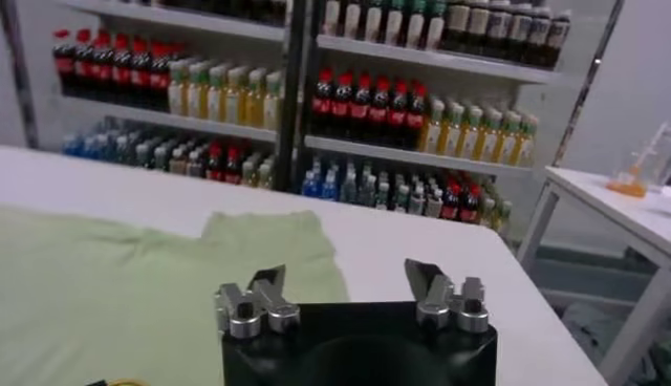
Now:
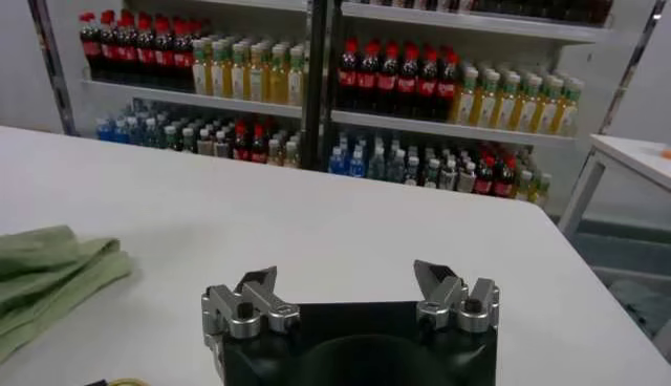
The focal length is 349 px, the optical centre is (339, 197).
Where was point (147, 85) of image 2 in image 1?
[120, 104]
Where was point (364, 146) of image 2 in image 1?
[336, 171]
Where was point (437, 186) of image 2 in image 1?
[407, 211]
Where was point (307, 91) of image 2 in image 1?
[282, 117]
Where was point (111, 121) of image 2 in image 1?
[80, 137]
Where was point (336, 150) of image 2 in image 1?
[309, 174]
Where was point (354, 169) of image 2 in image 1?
[327, 193]
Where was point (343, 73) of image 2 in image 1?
[317, 101]
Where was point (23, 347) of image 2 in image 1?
out of view
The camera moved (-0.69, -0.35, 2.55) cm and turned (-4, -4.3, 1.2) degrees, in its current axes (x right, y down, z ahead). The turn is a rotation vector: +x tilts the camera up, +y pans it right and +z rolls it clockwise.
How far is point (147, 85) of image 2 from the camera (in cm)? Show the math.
Match in image 1: (120, 104)
Lens distortion: small
Without the rotation = (120, 104) rotated by (4, 4.3, -1.2) degrees = (149, 86)
Parallax in x = 149 - 147 = 2 px, too small to triangulate
Depth: about 132.7 cm
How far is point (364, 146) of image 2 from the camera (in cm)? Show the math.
Match in image 1: (336, 171)
Lens distortion: small
Without the rotation = (336, 171) rotated by (4, 4.3, -1.2) degrees = (362, 146)
Parallax in x = 362 - 364 = -2 px, too small to triangulate
Depth: about 142.1 cm
